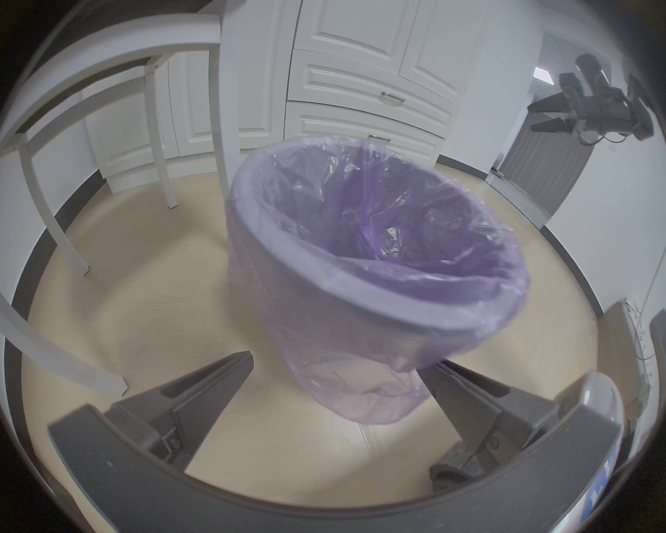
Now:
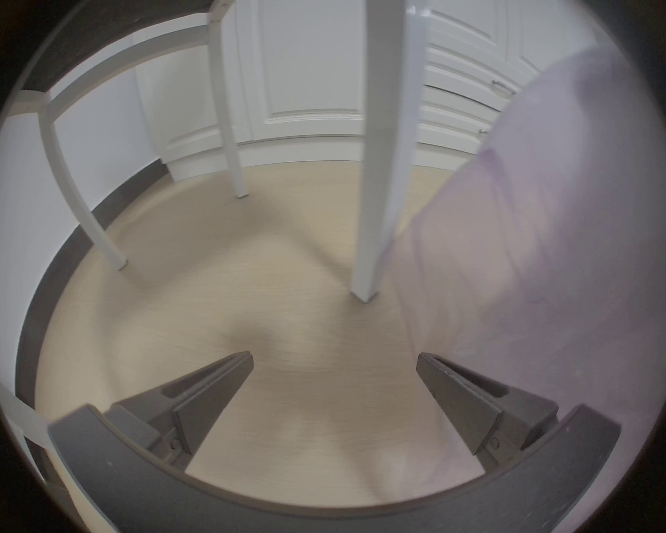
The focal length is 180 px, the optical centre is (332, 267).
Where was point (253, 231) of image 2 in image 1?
[182, 234]
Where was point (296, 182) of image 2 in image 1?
[213, 192]
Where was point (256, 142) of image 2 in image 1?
[182, 157]
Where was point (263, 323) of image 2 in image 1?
[192, 286]
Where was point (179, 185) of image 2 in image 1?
[118, 197]
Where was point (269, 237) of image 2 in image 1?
[193, 237]
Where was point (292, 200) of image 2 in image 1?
[209, 208]
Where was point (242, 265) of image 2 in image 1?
[178, 256]
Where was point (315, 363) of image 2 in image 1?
[220, 300]
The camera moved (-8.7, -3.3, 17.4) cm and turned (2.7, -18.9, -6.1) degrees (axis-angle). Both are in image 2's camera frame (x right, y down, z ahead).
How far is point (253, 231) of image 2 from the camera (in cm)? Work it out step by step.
Same point in image 1: (182, 234)
Lens distortion: too large to triangulate
Depth by eye: about 29.4 cm
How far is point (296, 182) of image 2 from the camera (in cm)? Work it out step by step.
Same point in image 1: (213, 192)
Lens distortion: too large to triangulate
Depth by eye: about 42.8 cm
